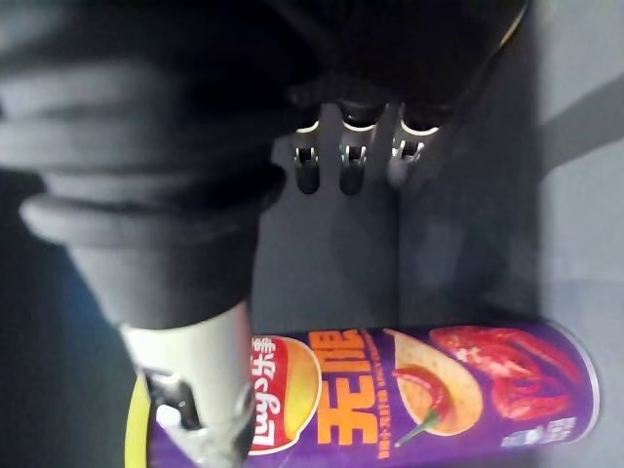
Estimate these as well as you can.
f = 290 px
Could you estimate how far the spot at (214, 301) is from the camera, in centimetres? 6.4 centimetres
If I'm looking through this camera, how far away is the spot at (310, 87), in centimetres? 6.1 centimetres
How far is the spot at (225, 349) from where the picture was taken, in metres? 0.071 metres
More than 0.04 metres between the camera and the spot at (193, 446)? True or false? True
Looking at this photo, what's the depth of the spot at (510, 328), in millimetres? 142 millimetres
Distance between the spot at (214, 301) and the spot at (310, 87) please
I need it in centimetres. 5.0 centimetres
